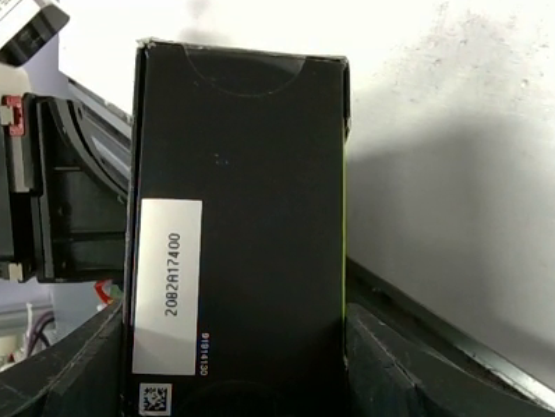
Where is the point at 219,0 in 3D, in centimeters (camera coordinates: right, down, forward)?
(-3.2, -11.2, 30.1)

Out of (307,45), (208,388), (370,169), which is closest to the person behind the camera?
(208,388)

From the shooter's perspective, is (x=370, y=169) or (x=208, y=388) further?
(x=370, y=169)

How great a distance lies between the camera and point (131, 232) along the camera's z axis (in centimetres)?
12.9

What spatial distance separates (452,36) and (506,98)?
2.9 cm

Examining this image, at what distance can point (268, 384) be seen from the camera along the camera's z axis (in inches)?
4.89

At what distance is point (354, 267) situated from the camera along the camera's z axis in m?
0.222

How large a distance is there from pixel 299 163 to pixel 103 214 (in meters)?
0.156

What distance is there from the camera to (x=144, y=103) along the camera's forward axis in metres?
0.135

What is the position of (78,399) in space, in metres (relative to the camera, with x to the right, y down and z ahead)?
(-0.034, 0.033, 0.090)

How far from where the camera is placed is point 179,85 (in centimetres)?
13.6

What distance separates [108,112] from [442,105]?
0.370 metres

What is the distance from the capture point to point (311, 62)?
0.473 ft

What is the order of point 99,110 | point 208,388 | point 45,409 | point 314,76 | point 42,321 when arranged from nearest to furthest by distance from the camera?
point 45,409 → point 208,388 → point 314,76 → point 99,110 → point 42,321

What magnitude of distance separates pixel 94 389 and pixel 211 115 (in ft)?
0.230

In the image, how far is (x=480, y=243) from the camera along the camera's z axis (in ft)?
0.568

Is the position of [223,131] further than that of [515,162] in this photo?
No

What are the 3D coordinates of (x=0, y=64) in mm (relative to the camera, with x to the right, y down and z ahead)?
(-135, -70, 260)

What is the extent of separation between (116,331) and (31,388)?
36 mm

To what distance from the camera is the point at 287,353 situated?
12.6 centimetres

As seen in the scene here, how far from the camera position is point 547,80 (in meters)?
0.154

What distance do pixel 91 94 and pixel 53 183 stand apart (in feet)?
0.978

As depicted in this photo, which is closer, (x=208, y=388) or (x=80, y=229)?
(x=208, y=388)
